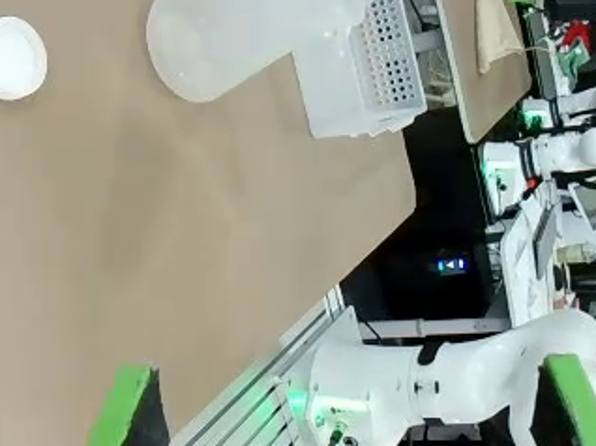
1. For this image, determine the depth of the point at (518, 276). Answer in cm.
About 199 centimetres
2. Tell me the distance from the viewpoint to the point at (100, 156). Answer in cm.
About 48 centimetres
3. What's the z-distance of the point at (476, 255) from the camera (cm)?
About 276 centimetres
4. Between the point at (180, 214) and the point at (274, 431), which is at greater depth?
The point at (274, 431)
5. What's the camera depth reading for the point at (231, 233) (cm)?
About 61 centimetres
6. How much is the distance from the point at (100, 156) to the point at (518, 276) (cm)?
About 173 centimetres
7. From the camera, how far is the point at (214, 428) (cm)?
About 77 centimetres
